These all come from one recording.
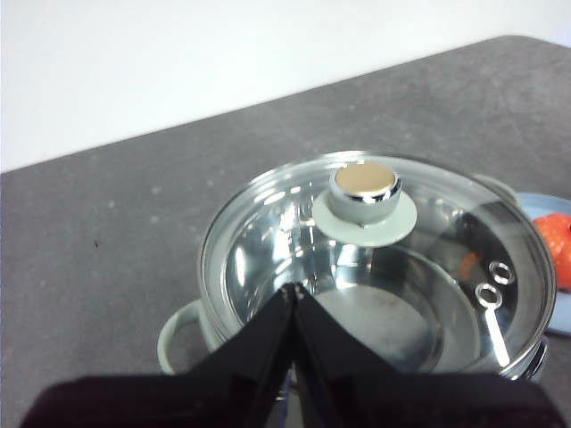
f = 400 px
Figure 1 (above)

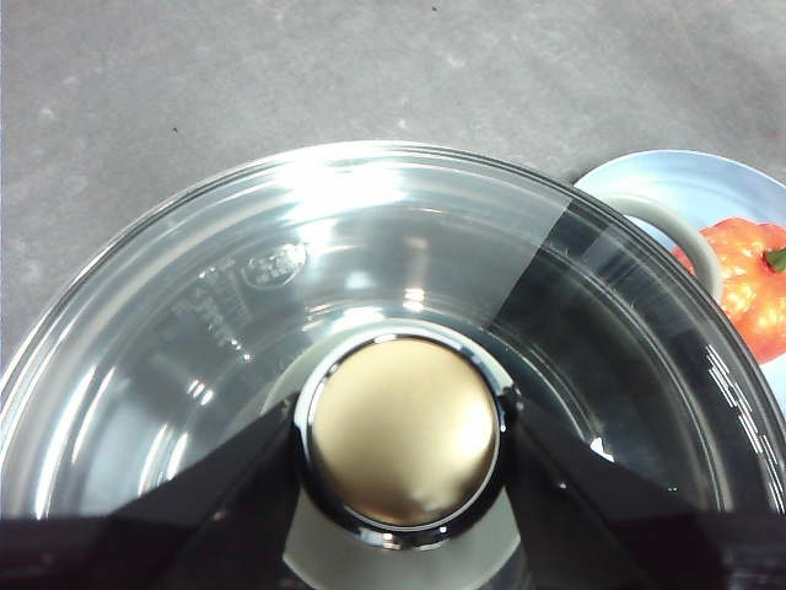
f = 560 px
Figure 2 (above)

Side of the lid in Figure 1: right.
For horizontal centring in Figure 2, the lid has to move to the right.
